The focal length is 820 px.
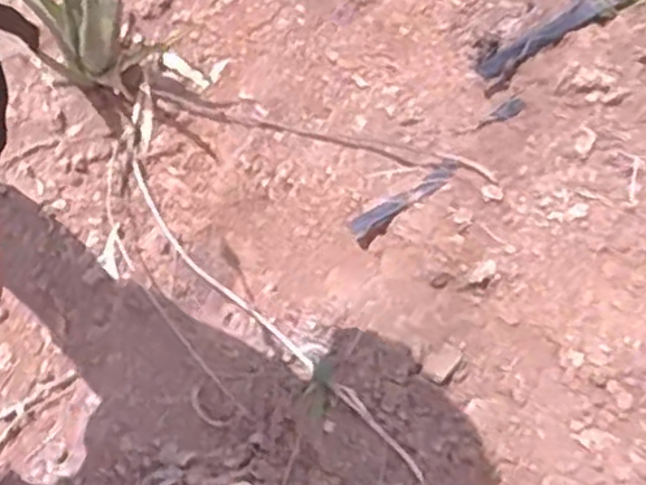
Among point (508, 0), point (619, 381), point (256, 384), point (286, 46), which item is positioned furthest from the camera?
point (286, 46)

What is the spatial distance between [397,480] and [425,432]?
69 millimetres

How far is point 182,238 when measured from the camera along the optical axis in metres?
1.277

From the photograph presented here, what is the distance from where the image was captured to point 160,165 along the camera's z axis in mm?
1346

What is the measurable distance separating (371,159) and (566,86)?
0.277m

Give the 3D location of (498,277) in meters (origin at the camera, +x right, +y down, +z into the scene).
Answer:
(0.207, 0.041, 1.048)

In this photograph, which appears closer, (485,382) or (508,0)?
(485,382)

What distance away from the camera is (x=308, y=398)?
1.091m

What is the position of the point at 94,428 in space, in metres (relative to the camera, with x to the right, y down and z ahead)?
(-0.346, 0.282, 1.212)

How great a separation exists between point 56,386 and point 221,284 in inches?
12.09

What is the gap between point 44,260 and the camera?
1.288 metres

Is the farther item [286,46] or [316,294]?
[286,46]

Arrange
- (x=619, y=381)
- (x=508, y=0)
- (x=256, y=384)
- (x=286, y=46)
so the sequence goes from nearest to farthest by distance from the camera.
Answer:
(x=619, y=381), (x=256, y=384), (x=508, y=0), (x=286, y=46)

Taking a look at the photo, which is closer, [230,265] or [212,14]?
[230,265]

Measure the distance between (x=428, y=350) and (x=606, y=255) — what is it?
231 mm

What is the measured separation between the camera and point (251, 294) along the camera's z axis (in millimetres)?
1194

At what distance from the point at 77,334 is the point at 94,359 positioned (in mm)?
53

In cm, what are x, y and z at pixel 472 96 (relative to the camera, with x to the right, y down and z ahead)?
(20.9, -21.0, 122.2)

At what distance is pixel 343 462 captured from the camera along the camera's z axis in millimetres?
1047

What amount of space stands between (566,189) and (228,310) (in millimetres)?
495

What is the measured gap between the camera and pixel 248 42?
141.1 centimetres

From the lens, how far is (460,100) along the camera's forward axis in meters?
1.229

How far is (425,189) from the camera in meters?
1.146
